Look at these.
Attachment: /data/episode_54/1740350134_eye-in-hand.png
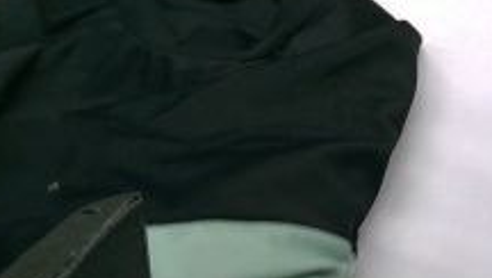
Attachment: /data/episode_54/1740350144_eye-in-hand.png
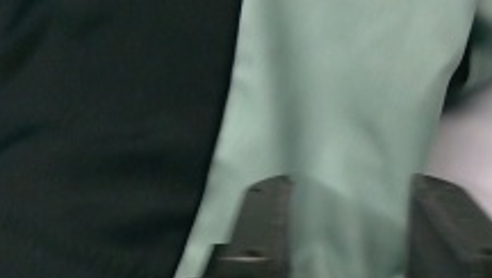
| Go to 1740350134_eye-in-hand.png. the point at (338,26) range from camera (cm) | 23.0 |
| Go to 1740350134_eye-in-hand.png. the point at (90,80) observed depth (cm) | 25.2 |
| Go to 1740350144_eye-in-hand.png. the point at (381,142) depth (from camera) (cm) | 11.0 |
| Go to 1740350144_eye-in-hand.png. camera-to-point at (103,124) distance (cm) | 13.1 |
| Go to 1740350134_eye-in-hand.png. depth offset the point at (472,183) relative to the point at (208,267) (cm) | 3.1 |
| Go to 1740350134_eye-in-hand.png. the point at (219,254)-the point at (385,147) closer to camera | point at (219,254) |
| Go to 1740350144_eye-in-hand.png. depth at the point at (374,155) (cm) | 11.0 |
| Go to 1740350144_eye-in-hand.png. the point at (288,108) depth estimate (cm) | 11.9 |
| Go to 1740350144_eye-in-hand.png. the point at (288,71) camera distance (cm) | 12.0 |
